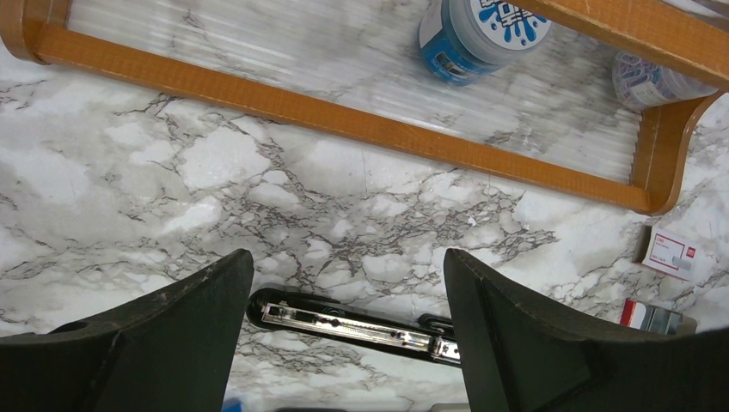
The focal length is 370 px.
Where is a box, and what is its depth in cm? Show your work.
Pixel: (666, 252)
Edges: (660, 271), (673, 235)
Apparent span = √((673 - 660)² + (271 - 235)²) = 38 px
Real span ≈ 3.9 cm
Depth = focal length · real span / apparent span = 370 · 3.9 / 38 = 38.0 cm
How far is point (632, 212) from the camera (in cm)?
36.2
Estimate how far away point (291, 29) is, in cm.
26.7
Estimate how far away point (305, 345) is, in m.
0.28
